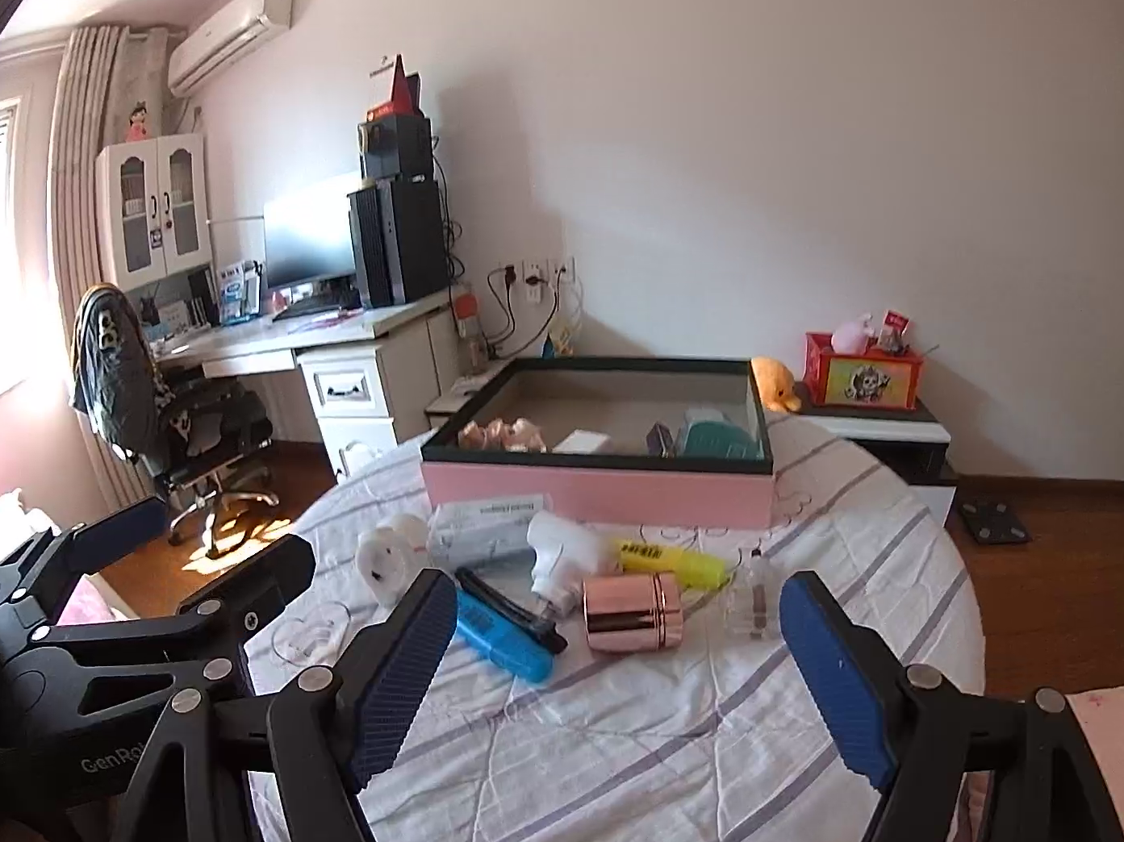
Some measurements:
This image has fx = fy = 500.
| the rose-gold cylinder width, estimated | 5.0 cm |
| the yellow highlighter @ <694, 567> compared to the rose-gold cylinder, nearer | the rose-gold cylinder |
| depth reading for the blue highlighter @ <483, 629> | 26.3 cm |
